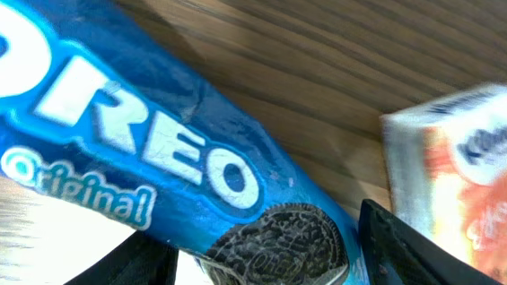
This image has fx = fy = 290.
* **TCP correction for the blue packet:** Left by 3.2 centimetres, up by 4.4 centimetres.
